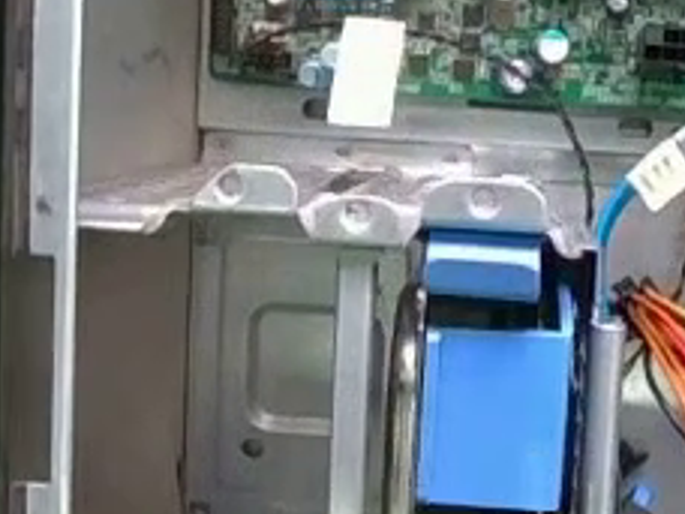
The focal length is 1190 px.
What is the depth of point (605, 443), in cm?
18.4
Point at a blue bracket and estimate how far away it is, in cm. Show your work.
Position in the image: (494, 425)
Edge pixels: (494, 508), (502, 235)
Apparent span = sqrt((502 - 494)^2 + (508 - 235)^2) = 273 px
Actual span ≈ 4.0 cm
Depth = focal length * actual span / apparent span = 1190 * 4.0 / 273 = 17.4 cm
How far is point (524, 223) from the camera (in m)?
0.168
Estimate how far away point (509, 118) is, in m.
0.315
